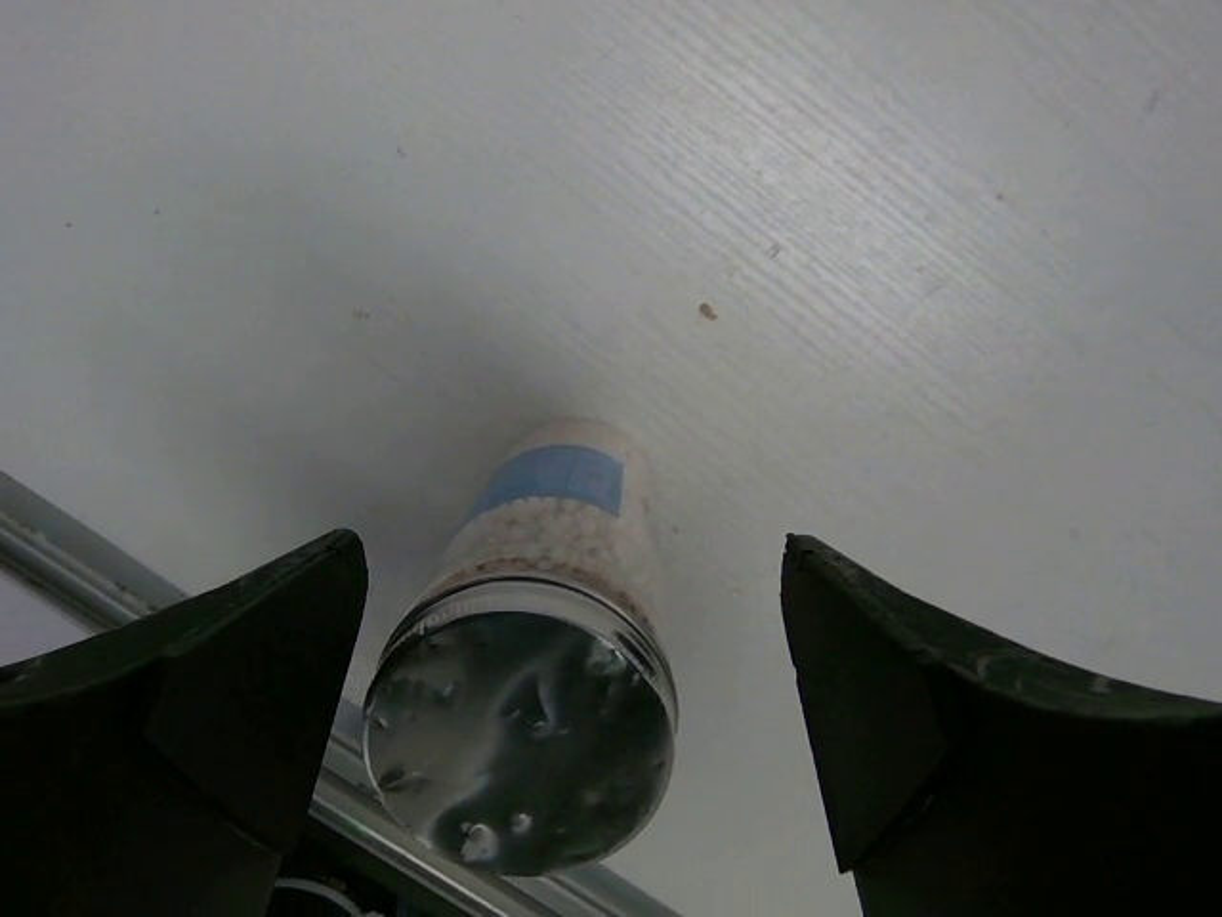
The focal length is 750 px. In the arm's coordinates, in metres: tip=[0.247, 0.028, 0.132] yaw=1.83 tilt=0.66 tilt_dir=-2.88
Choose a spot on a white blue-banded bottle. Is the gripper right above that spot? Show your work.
White blue-banded bottle: pixel (545, 642)
Where the gripper would land: (569, 549)
Gap right in the picture ~ -0.003 m
Gap up in the picture ~ -0.007 m
Picture right, in the arm's axes = (cos(yaw), sin(yaw)) = (cos(1.83), sin(1.83)) = (-0.256, 0.967)
Picture up, in the arm's axes = (-sin(yaw), cos(yaw)) = (-0.967, -0.256)
Move = gap right * picture right + gap up * picture up = -0.003 * (-0.256, 0.967) + (-0.007) * (-0.967, -0.256) = (0.008, -0.001) m
New position = tip + move = (0.247, 0.028) + (0.008, -0.001) = (0.255, 0.027) m
Length of the move = sqrt(0.008**2 + (-0.001)**2) = 0.008 m
Lined up (within 0.02 m)? 0.008 < 0.02, so yes
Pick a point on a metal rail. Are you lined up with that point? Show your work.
Metal rail: pixel (77, 574)
Where the gripper would land: (569, 549)
Gap right in the picture ~ -0.199 m
Gap up in the picture ~ -0.057 m
Picture right, in the arm's axes = (cos(yaw), sin(yaw)) = (cos(1.83), sin(1.83)) = (-0.256, 0.967)
Picture up, in the arm's axes = (-sin(yaw), cos(yaw)) = (-0.967, -0.256)
Move = gap right * picture right + gap up * picture up = -0.199 * (-0.256, 0.967) + (-0.057) * (-0.967, -0.256) = (0.106, -0.178) m
New position = tip + move = (0.247, 0.028) + (0.106, -0.178) = (0.353, -0.150) m
Length of the move = sqrt(0.106**2 + (-0.178)**2) = 0.207 m
Lined up (within 0.02 m)? 0.207 >= 0.02, so no
